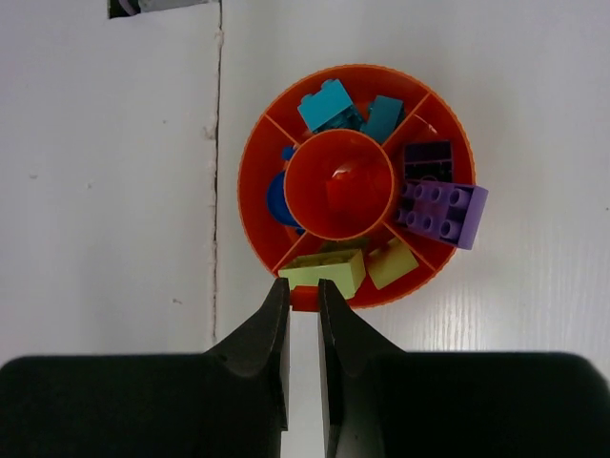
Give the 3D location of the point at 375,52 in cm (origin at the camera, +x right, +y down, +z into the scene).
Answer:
(5.3, -15.1, 31.0)

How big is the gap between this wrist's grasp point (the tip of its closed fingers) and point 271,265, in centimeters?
10.2

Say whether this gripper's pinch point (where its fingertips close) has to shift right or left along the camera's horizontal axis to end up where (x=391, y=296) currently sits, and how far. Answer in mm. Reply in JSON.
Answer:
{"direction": "right", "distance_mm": 51}

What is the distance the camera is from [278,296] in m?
0.122

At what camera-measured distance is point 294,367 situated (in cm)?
34.3

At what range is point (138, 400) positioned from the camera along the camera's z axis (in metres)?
0.031

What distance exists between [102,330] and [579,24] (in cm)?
50.8

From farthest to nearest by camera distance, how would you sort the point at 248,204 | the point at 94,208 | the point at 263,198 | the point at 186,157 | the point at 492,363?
1. the point at 94,208
2. the point at 186,157
3. the point at 263,198
4. the point at 248,204
5. the point at 492,363

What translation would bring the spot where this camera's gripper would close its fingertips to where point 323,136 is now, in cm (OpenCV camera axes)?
(0.9, -7.6, 6.4)

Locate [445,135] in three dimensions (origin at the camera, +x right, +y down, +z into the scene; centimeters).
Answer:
(8.5, -6.3, 23.8)

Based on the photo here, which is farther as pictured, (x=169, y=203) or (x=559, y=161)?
(x=169, y=203)

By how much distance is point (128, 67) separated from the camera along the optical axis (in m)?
0.378

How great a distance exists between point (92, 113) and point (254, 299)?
0.262m

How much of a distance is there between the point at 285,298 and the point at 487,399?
0.093m

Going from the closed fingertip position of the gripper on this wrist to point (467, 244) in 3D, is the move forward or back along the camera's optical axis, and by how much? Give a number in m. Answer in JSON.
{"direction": "forward", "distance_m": 0.037}

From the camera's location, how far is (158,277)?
0.377 m

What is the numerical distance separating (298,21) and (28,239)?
0.382 metres

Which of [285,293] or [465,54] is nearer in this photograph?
[285,293]

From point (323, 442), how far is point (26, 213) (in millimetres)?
409

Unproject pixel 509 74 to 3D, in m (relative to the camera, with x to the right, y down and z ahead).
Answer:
(0.150, -0.121, 0.282)

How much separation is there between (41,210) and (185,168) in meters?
0.194

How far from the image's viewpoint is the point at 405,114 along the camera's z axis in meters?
0.262

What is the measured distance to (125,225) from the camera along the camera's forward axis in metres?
0.386

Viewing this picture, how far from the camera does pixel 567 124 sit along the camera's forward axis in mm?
273

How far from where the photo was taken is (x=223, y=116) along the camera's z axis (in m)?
0.353

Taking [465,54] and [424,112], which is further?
[465,54]

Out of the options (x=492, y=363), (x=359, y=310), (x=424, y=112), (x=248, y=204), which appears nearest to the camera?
(x=492, y=363)
